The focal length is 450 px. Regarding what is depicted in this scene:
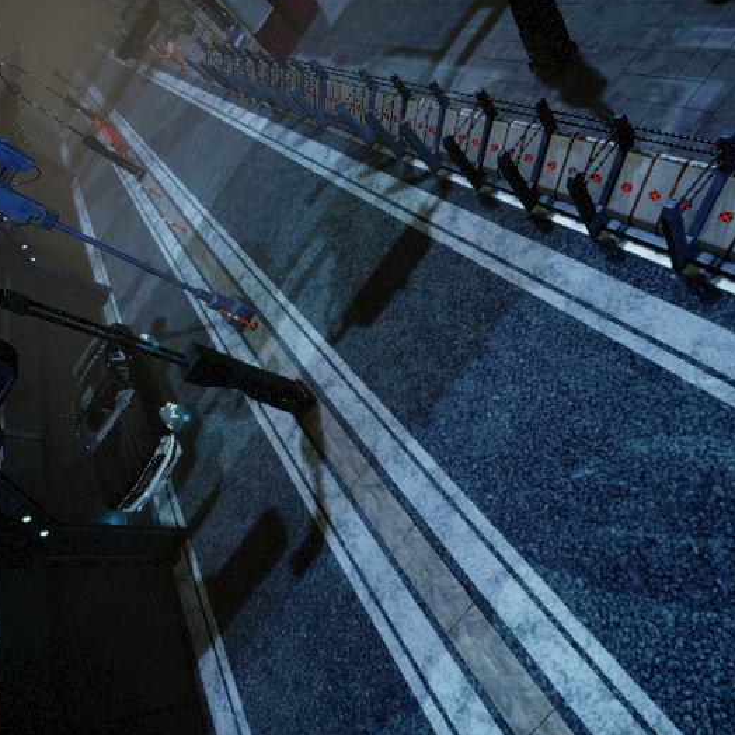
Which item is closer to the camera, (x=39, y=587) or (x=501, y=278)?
(x=501, y=278)

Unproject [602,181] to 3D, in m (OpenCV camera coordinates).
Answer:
(3.14, -2.49, 5.76)

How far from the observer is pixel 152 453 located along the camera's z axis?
891 centimetres

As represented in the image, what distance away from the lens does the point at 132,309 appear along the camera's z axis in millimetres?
15874

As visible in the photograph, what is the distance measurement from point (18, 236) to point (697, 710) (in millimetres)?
19951

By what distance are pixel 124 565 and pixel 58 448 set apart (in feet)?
12.1

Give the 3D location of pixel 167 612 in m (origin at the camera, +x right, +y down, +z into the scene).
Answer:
(-3.83, 4.69, 9.06)

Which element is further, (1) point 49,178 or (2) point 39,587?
(1) point 49,178

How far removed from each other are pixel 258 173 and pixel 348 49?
4.30 meters

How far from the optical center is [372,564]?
6783 millimetres

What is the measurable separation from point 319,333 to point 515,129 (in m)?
5.08

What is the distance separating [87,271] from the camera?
2025cm

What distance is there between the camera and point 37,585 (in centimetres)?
773

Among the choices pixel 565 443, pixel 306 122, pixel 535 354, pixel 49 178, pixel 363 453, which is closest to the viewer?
pixel 565 443

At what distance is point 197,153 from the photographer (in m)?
17.1

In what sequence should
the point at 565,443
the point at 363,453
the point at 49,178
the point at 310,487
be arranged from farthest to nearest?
the point at 49,178, the point at 310,487, the point at 363,453, the point at 565,443

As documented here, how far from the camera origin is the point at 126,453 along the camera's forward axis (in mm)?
9248

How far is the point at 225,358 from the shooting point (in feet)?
24.4

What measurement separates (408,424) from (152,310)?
11171mm

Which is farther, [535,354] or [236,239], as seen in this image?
[236,239]

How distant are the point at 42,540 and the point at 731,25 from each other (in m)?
13.1

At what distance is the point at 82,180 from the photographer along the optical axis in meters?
28.1

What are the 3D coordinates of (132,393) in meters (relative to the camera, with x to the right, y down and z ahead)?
(-5.07, 0.53, 9.97)
